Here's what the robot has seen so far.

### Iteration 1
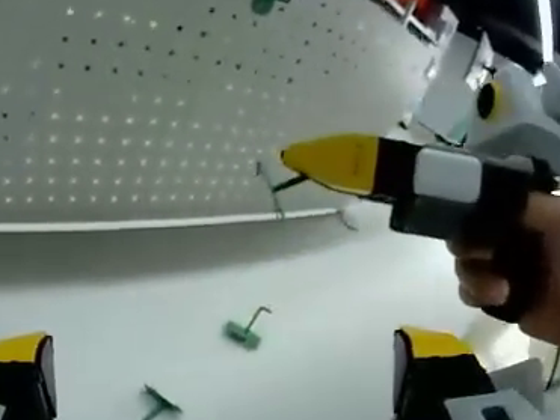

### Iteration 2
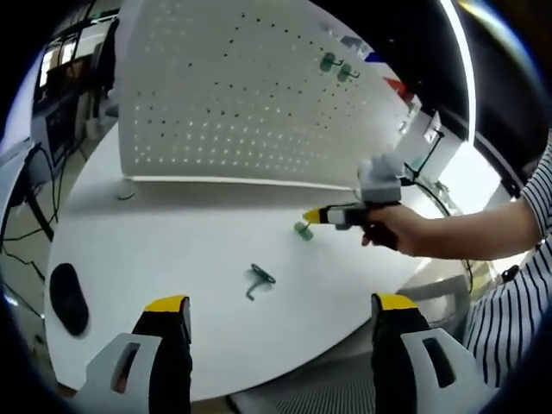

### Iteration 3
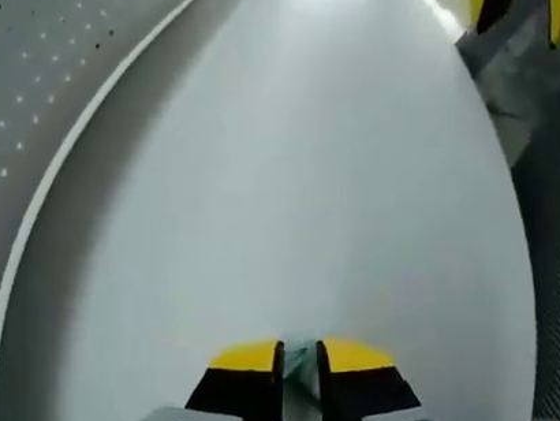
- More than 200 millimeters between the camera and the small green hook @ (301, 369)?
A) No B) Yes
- A
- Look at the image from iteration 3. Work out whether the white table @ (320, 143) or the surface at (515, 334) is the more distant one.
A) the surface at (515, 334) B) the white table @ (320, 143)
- B
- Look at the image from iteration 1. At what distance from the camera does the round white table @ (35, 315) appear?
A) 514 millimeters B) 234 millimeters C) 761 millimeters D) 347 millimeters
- B
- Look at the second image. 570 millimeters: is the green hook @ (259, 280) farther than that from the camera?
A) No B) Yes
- A
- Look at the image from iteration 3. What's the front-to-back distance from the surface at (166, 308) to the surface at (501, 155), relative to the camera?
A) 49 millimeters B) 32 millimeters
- B
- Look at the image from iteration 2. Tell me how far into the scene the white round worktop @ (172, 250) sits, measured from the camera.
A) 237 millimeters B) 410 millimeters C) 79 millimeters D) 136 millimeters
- A
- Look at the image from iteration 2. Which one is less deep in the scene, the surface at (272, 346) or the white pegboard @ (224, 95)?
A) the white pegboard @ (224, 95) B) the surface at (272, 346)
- B
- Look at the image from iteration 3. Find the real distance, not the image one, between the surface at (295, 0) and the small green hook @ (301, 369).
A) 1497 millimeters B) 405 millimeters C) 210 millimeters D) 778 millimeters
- B
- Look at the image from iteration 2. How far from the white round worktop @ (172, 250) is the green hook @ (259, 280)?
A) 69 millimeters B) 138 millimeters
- B
